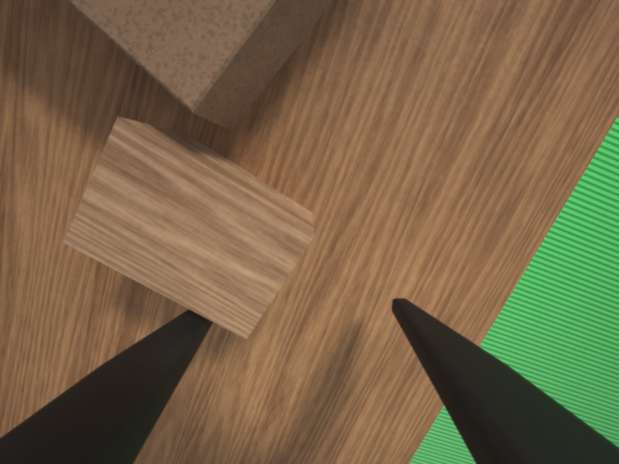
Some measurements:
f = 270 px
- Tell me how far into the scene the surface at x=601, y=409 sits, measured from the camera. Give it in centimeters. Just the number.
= 91.2
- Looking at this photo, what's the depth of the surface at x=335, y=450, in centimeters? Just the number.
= 15.3
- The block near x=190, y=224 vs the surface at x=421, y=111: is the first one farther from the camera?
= no
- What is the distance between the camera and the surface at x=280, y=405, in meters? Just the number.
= 0.145
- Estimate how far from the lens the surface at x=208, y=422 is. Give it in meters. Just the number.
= 0.147
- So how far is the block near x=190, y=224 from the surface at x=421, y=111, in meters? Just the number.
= 0.098
